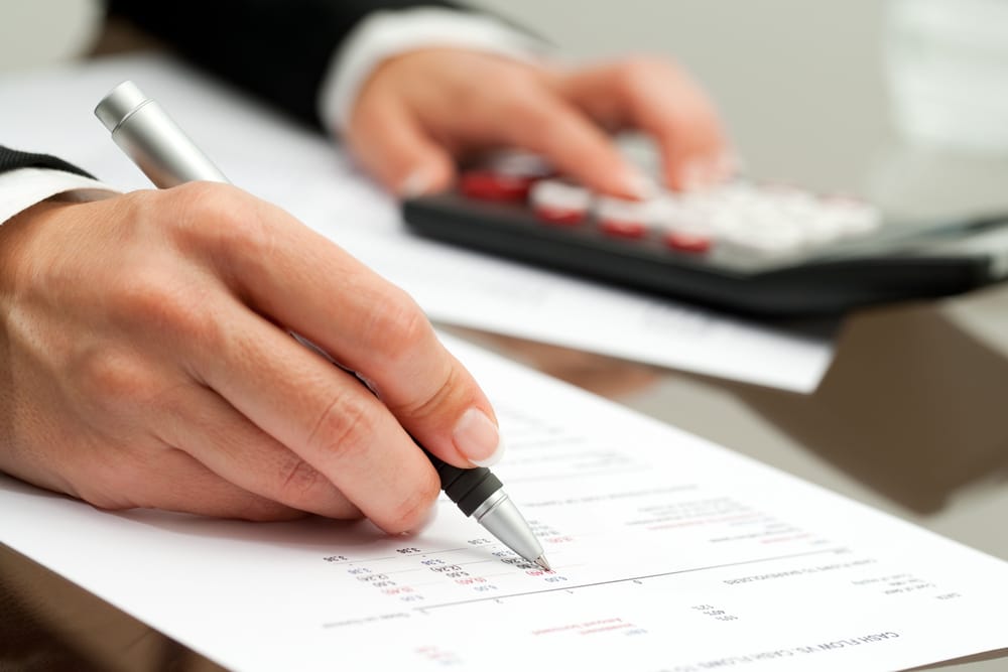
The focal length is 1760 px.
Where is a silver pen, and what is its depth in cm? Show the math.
Location: (192, 166)
Endpoints: (111, 94), (546, 569)
Apparent size = √((546 - 111)² + (569 - 94)²) = 644 px
Actual size ≈ 13.0 cm
Depth = focal length × actual size / apparent size = 1760 × 13.0 / 644 = 35.5 cm
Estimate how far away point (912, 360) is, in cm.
47.7
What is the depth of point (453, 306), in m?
0.485
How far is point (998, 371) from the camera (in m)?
0.473
